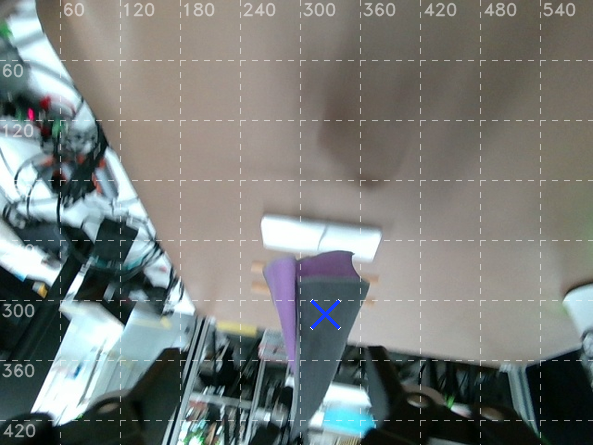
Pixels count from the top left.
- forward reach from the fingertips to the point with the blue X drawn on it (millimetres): 129
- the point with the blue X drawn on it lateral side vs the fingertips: right
